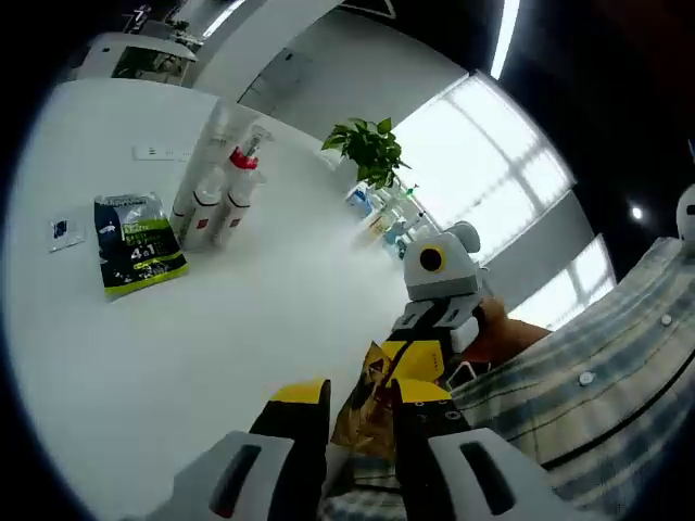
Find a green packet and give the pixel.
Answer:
[136, 244]

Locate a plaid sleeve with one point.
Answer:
[586, 391]

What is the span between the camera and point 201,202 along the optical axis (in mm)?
196

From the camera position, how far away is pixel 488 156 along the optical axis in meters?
1.852

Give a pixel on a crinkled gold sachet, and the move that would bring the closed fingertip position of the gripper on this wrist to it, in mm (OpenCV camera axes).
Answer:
[367,404], offset (9, 30, 2)

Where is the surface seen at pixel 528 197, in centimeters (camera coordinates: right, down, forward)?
(178.0, -81.8, 180.8)

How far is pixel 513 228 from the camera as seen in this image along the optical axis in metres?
1.954

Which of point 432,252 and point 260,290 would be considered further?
point 260,290

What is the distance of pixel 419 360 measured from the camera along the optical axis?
13.8 cm

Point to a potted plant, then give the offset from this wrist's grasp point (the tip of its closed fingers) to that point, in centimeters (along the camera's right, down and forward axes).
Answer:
(369, 152), offset (5.3, -56.5, 74.2)

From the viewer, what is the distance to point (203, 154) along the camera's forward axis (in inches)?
6.93

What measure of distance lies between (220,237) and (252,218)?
0.414 ft

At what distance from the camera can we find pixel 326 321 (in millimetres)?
373

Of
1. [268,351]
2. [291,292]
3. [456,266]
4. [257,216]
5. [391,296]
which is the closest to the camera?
[456,266]

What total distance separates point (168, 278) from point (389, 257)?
0.724 m

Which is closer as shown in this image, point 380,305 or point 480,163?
point 380,305

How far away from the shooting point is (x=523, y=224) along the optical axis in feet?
6.229

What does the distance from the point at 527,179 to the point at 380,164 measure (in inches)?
76.82

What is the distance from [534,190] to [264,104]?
11.541 ft

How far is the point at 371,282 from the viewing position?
598mm

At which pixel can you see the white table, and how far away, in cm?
(217, 326), 22.1 cm

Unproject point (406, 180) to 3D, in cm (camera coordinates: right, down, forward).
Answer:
(50.4, -97.5, 219.4)

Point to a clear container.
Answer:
(217,130)
